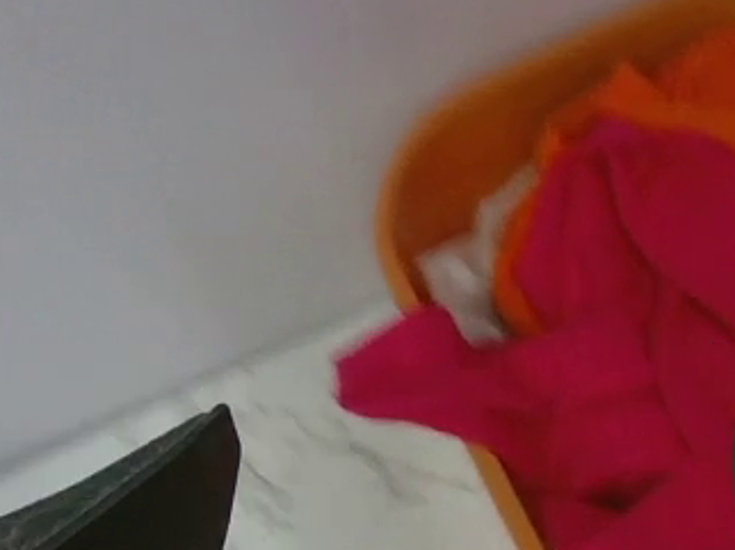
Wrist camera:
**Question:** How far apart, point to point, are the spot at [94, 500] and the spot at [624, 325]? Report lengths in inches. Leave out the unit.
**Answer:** 9.9

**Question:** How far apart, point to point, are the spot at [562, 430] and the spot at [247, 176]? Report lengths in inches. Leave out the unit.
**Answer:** 7.8

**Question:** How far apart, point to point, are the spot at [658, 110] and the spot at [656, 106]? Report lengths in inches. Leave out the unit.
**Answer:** 0.1

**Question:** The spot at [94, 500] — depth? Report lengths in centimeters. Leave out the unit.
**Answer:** 10.8

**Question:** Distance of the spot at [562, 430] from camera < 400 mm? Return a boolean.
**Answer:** true

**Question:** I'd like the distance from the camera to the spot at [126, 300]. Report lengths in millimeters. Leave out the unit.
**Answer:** 481

